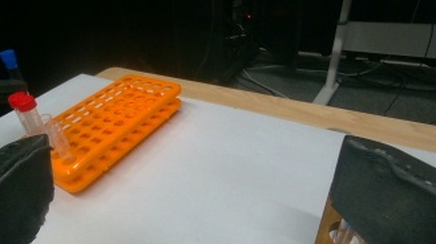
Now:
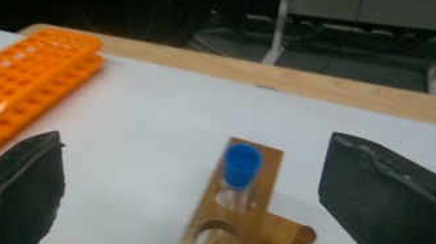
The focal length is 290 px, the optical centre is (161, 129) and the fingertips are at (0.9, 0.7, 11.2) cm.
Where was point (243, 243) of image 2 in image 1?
out of view
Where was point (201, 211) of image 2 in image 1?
out of view
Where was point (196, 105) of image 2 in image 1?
[274, 147]
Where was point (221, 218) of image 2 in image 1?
out of view
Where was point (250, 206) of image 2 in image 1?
out of view
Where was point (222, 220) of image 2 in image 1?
out of view
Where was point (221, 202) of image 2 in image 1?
[335, 239]
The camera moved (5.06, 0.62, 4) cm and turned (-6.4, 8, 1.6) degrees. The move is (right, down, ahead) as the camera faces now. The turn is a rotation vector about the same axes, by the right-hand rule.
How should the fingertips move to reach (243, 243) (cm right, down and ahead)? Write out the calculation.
In image 1: out of view, so can't triangulate
Depth by eye: about 13.8 cm
Right of the camera = (x - centre x) * depth / focal length = (243 - 161) * 13.8 / 290 = 3.9 cm
Down from the camera = (y - centre y) * depth / focal length = (243 - 129) * 13.8 / 290 = 5.4 cm
Offset = (right, down, depth) - fingertips = (3.9, 5.4, 13.8) - (0.9, 0.7, 11.2) = (3.0, 4.7, 2.6) cm
If I closed now, would that point be between the fingertips? no
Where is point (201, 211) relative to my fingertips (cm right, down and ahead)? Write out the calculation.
In image 1: out of view, so can't triangulate
Depth by eye: about 15.4 cm
Right of the camera = (x - centre x) * depth / focal length = (201 - 161) * 15.4 / 290 = 2.1 cm
Down from the camera = (y - centre y) * depth / focal length = (211 - 129) * 15.4 / 290 = 4.4 cm
Offset = (right, down, depth) - fingertips = (2.1, 4.4, 15.4) - (0.9, 0.7, 11.2) = (1.2, 3.7, 4.2) cm
If I closed now, would that point be between the fingertips? no
